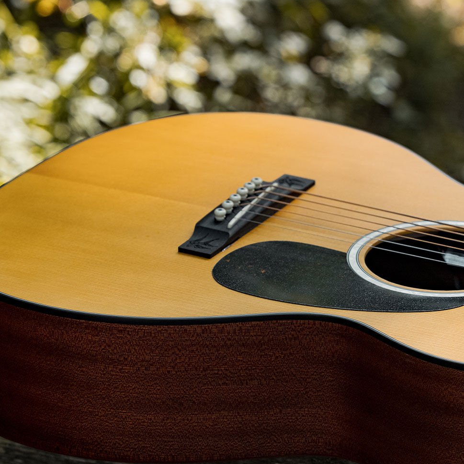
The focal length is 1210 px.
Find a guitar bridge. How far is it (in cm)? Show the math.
Position in the image: (242, 213)
Opposite edges: (182, 252), (304, 177)
Size in pixels = √((304 − 182)² + (252 − 177)²) = 143 px
Actual size ≈ 9.8 cm
Depth = focal length × actual size ÷ size in pixels = 1210 × 9.8 ÷ 143 = 82.9 cm
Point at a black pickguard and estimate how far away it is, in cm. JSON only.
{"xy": [315, 280], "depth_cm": 76.5}
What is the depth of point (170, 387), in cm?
74.2
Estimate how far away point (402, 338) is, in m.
0.71
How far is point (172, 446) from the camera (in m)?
0.76
